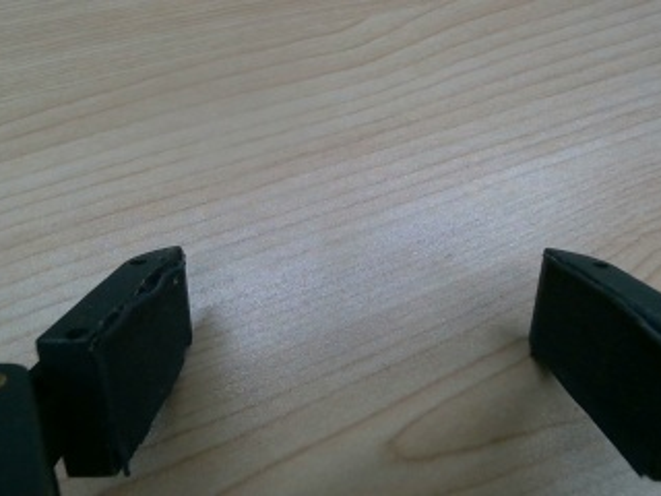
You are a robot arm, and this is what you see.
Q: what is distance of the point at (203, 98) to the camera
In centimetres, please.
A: 14.0 cm.
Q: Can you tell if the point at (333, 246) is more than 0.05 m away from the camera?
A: Yes.
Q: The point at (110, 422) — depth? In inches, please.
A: 2.5 in.
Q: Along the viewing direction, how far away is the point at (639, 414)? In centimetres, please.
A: 6.7 cm.
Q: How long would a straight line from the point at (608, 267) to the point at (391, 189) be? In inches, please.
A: 2.3 in.
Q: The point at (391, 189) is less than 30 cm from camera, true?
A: Yes.
